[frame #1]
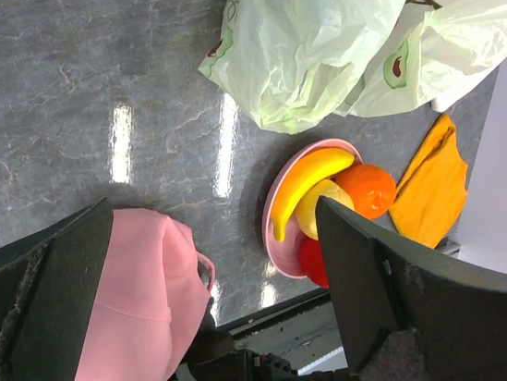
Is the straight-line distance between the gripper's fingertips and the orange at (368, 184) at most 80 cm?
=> yes
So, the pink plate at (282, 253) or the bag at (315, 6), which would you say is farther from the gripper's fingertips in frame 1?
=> the pink plate
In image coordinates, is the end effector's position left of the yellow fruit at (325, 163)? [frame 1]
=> yes
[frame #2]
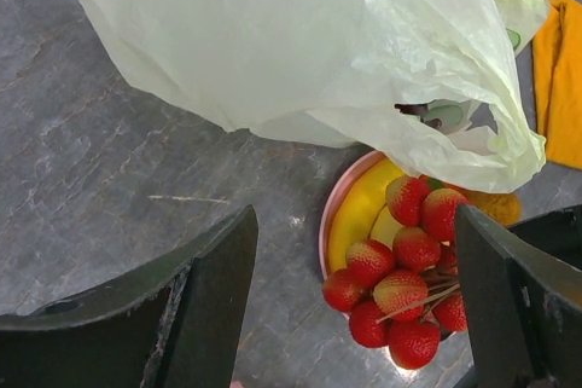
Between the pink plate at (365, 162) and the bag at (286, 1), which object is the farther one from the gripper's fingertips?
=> the pink plate
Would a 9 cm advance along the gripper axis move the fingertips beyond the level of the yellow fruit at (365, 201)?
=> no
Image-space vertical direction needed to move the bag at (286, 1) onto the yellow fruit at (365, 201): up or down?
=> down
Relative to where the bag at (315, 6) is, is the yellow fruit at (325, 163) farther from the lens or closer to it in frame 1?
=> farther
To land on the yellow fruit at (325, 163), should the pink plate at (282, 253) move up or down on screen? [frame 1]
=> up
